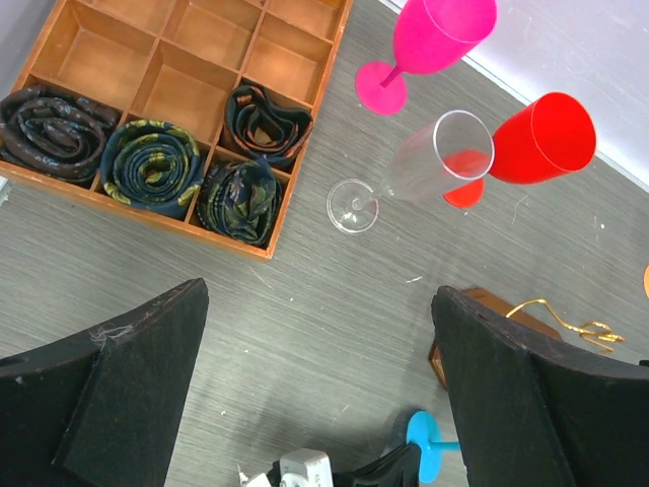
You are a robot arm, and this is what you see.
How far do I need to slide sideways to line up with the pink goblet at [436, 30]? (in cm) Round it. Reply in plain English.

Close to 10 cm to the right.

How much further along its pointing direction must the tool tip go to reach the level of the pink goblet at [436, 30]? (in cm) Round it. Reply in plain English.

Estimated 29 cm.

